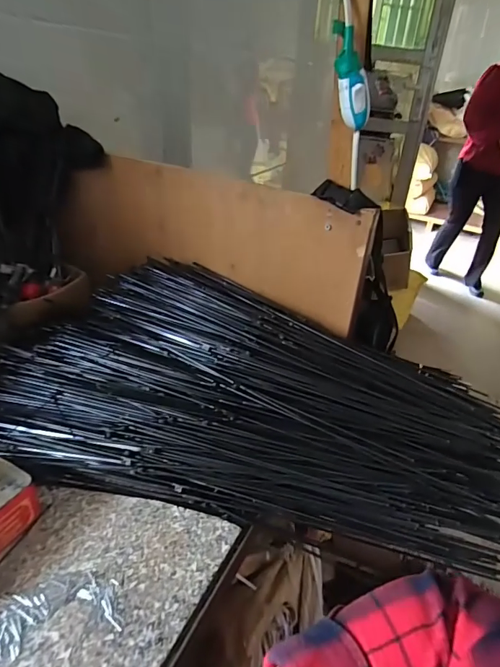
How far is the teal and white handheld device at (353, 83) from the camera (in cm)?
48.4
